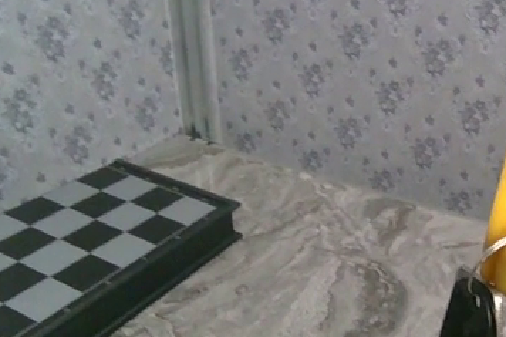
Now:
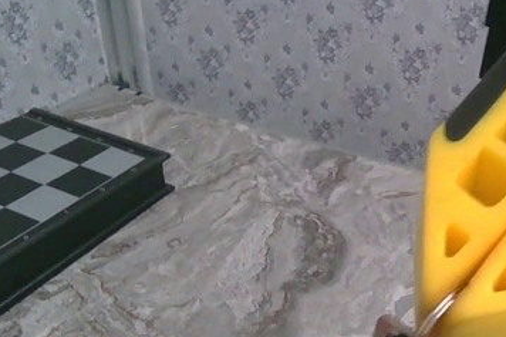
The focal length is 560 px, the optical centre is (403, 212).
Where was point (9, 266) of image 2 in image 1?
[92, 310]
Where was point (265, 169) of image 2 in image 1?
[327, 218]
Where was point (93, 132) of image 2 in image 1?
[169, 182]
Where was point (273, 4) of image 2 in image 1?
[338, 60]
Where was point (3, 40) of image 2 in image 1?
[93, 96]
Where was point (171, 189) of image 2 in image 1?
[238, 237]
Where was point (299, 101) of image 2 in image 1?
[360, 151]
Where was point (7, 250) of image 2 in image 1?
[91, 295]
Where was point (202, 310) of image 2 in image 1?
out of view
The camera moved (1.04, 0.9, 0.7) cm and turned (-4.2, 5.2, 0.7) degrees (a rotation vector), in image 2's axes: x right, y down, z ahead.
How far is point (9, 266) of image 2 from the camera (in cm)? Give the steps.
Match in image 1: (92, 310)
Lens distortion: too large to triangulate
Depth ≈ 42.5 cm
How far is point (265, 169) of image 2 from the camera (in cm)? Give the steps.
Match in image 1: (327, 218)
Lens distortion: small
Corrected for the turn = (327, 218) rotated by (4.2, -5.2, -0.7) degrees = (274, 178)
Shift in x = 274 − 265 = 9 px, too small to triangulate
Depth ≈ 63.7 cm
